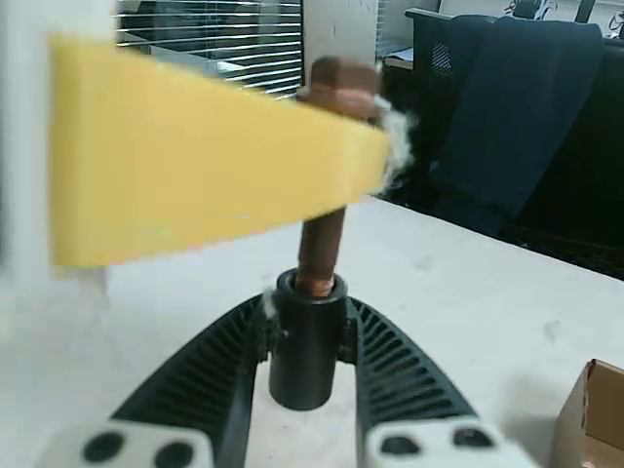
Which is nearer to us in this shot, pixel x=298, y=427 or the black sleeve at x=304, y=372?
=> The black sleeve at x=304, y=372.
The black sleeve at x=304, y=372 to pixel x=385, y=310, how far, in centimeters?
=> About 22.1 cm.
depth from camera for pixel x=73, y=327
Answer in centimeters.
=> Roughly 29.5 cm from the viewpoint.
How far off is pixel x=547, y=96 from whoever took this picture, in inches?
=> Its depth is about 17.1 in.
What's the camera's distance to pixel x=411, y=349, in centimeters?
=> Approximately 10.5 cm.
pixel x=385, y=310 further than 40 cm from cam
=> No.
